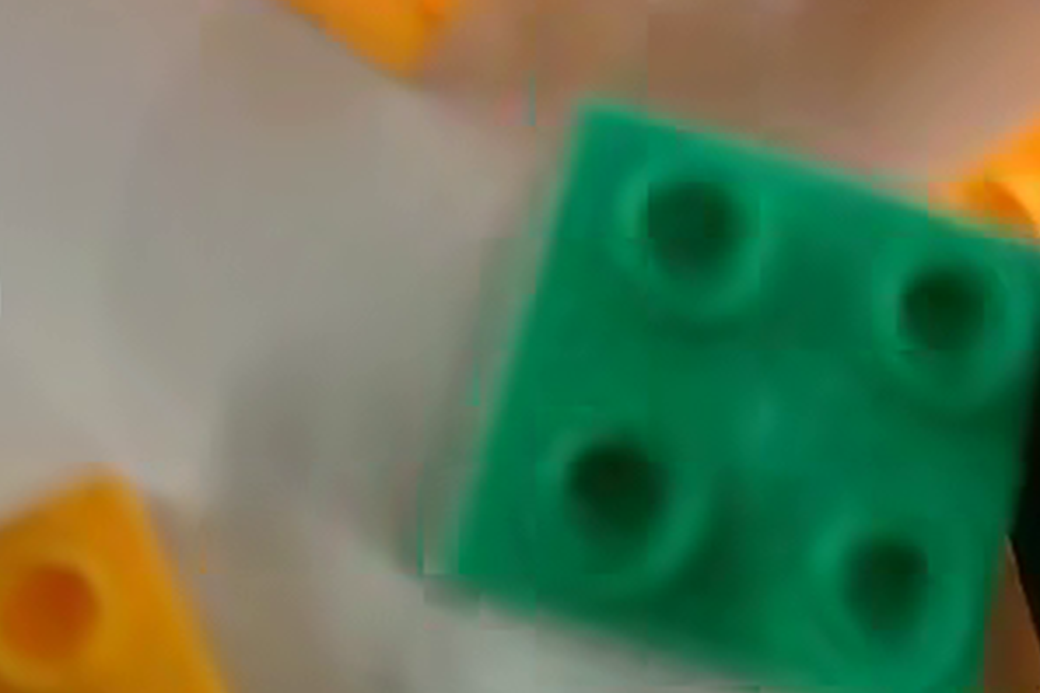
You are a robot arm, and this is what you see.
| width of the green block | 0.034 metres. |
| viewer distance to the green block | 0.085 metres. |
